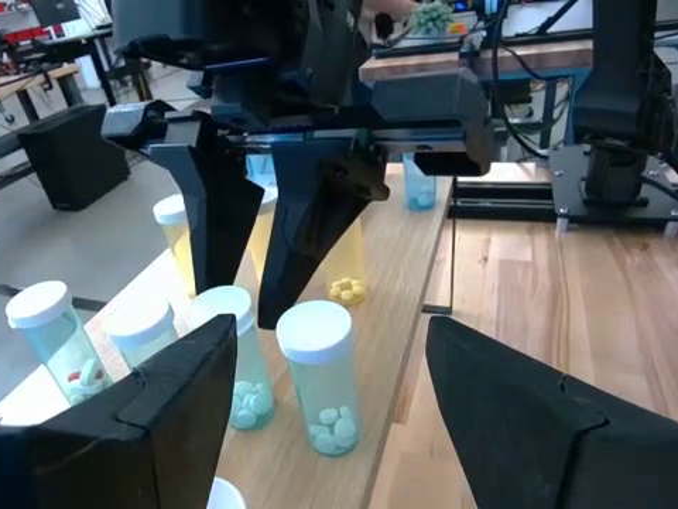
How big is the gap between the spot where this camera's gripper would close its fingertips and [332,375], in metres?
0.054

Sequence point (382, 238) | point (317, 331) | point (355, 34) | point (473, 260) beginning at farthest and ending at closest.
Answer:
point (473, 260) > point (382, 238) > point (355, 34) > point (317, 331)

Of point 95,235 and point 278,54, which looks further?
point 95,235

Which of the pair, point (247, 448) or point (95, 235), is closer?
point (247, 448)

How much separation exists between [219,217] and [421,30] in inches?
65.89

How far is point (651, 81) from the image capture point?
0.484 meters

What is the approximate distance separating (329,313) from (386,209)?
198mm

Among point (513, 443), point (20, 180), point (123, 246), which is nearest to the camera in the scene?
point (513, 443)

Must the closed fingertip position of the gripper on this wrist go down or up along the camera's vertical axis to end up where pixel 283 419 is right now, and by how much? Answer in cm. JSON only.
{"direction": "down", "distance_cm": 5.2}

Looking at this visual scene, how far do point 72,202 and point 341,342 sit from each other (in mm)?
3251

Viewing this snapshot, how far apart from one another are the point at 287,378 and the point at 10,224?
134.01 inches

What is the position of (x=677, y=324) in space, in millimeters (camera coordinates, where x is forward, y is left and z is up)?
(415, -289, -60)

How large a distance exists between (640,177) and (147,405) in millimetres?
602

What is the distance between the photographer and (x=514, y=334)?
0.425m

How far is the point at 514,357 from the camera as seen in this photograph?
0.085m

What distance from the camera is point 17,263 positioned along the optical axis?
2.352 m

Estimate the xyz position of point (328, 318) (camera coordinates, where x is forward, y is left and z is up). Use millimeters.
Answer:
(159, 4, -22)

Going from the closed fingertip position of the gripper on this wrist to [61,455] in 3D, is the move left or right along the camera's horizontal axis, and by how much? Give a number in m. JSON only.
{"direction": "left", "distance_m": 0.024}

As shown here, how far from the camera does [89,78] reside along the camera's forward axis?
13.336 feet

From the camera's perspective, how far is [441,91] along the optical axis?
180 mm

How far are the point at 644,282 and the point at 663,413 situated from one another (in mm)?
162

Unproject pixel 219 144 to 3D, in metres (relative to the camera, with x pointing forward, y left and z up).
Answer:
(0.223, 0.059, 0.054)

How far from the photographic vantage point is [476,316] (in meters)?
0.450

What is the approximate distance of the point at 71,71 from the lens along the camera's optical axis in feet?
10.870

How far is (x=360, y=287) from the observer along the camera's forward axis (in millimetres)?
261

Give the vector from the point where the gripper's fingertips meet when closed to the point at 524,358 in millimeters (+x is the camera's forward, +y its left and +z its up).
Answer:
(-25, -33, 1)

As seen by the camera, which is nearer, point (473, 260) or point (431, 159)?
point (431, 159)
